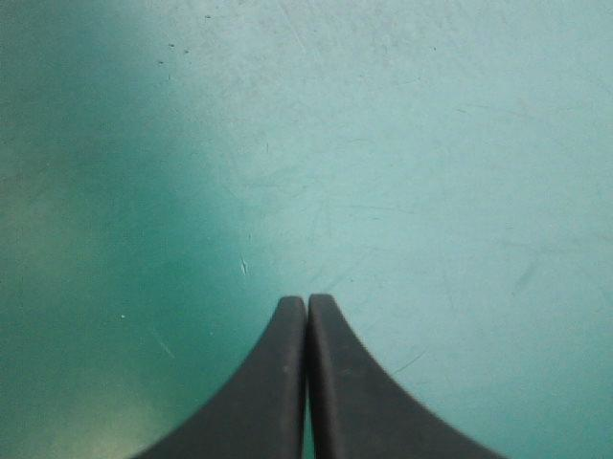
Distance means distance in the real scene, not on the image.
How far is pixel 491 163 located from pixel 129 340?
0.704 feet

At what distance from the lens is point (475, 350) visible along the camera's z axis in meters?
0.23

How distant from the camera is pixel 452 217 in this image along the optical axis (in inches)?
10.11

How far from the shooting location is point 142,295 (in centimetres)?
24.6

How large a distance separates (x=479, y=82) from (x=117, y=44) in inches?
8.71

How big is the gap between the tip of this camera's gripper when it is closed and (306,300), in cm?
12.4

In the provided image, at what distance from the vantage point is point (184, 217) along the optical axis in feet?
0.85

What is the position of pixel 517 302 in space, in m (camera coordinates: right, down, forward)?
(0.109, 0.049, 0.242)

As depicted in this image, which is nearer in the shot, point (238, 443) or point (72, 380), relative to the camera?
point (238, 443)

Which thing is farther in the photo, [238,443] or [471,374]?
[471,374]

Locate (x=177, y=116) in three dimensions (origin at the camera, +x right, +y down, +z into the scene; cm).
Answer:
(-7.3, -5.3, 27.9)

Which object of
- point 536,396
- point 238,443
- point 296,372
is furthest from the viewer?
point 536,396

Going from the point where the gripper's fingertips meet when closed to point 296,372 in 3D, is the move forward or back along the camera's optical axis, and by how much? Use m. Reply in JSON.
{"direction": "back", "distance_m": 0.037}

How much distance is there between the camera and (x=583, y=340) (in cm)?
23.5

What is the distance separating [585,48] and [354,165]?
6.35 inches

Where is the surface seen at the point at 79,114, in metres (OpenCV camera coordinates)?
(-0.131, -0.054, 0.281)

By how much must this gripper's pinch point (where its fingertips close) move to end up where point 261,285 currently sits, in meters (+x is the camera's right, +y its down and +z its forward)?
(-0.023, 0.010, 0.126)

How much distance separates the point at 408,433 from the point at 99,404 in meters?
0.21

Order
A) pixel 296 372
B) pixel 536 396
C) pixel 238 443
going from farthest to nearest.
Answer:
pixel 536 396 > pixel 296 372 > pixel 238 443

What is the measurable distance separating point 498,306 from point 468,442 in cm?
19.7

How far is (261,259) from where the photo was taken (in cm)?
25.1

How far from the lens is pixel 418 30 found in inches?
11.61

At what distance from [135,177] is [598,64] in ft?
0.92

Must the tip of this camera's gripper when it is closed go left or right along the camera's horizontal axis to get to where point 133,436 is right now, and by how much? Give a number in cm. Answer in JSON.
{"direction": "left", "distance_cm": 8.1}

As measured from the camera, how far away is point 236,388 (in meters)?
0.08

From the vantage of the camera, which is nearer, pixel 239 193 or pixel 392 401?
pixel 392 401

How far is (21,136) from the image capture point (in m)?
0.28
